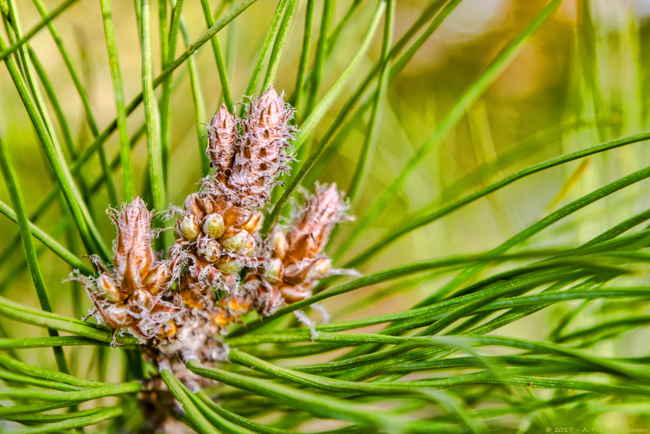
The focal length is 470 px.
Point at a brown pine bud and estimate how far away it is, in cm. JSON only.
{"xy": [261, 150], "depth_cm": 6.3}
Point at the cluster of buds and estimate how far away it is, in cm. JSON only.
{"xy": [218, 245], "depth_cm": 6.9}
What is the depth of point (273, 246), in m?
0.08
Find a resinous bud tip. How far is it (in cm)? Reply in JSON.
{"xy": [221, 139], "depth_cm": 6.4}
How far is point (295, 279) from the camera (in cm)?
7.6
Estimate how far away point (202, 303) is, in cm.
7.5
